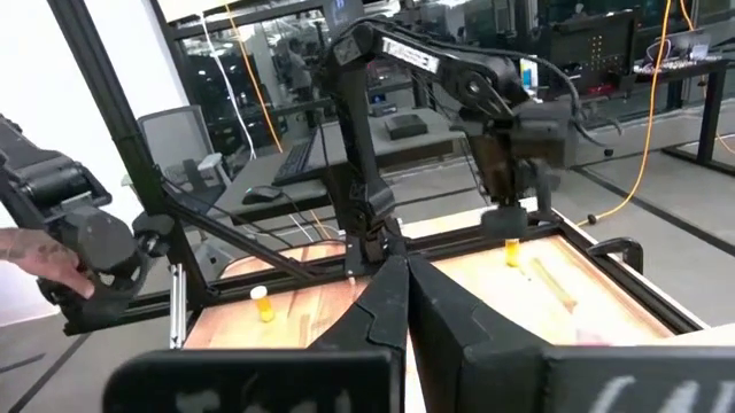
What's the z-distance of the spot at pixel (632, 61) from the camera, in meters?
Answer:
2.127 meters
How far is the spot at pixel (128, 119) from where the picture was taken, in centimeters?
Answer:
60.2 centimeters
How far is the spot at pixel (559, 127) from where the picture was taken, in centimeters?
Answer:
44.6 centimeters
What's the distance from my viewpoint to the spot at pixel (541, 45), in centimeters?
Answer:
235.1 centimeters
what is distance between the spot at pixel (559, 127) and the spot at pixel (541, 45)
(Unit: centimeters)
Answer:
227.9 centimeters
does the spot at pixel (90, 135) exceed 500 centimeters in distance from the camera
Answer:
No
